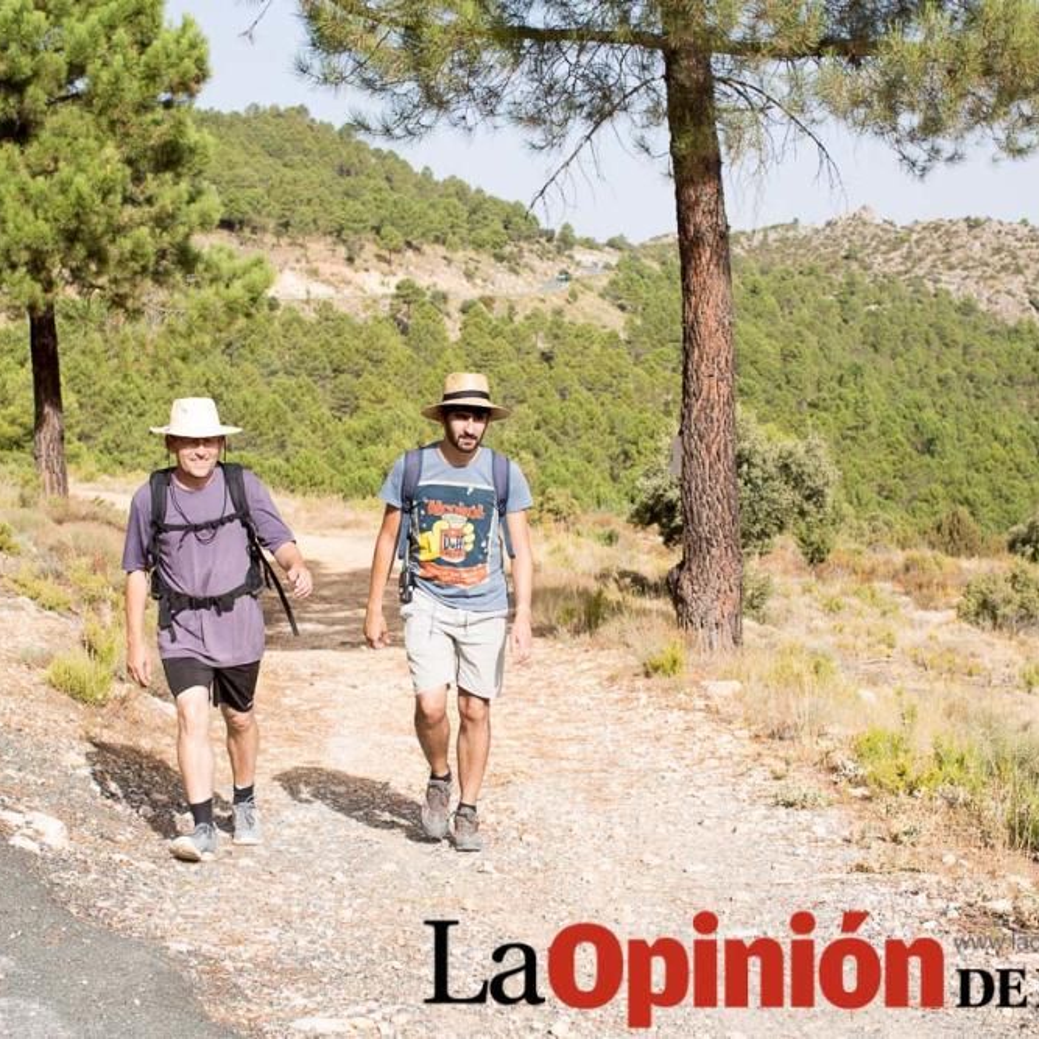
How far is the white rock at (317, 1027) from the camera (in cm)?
357.6
